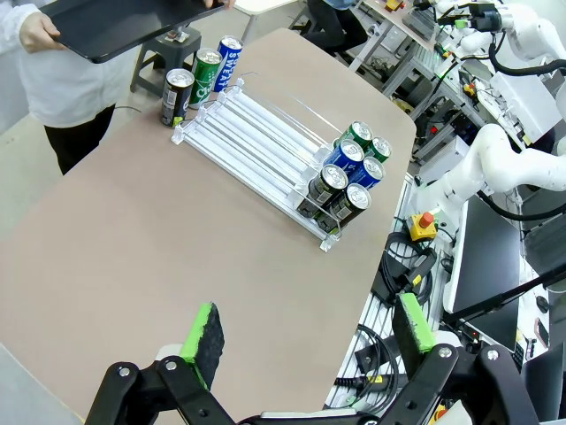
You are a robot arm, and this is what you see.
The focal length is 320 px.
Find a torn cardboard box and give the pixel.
Not in the image
How distant is the point at <307, 178> from the point at <500, 324>, in centimetres?
About 82.4cm
Quick one: depth of the emergency stop button, in centimetres?
About 89.4cm
